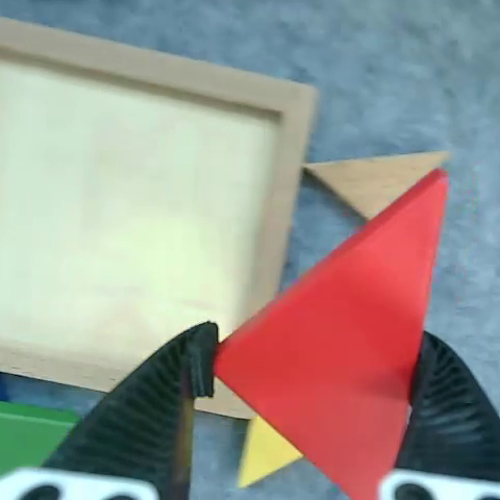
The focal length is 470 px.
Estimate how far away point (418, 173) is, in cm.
15.5
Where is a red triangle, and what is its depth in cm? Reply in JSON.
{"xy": [322, 364], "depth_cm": 10.7}
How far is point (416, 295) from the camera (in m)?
0.100
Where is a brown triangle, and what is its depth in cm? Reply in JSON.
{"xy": [368, 182], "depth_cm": 15.6}
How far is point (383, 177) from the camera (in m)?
0.155
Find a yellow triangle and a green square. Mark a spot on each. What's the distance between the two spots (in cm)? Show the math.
Yellow triangle: pixel (269, 452), depth ≈ 17.7 cm
Green square: pixel (14, 434), depth ≈ 17.3 cm
Gap across the image ≈ 9.4 cm
Depth gap = 17.7 - 17.3 = 0.4 cm
Distance = √(gap across the image² + depth gap²) = √(9.4² + 0.4²) = 9.4 cm
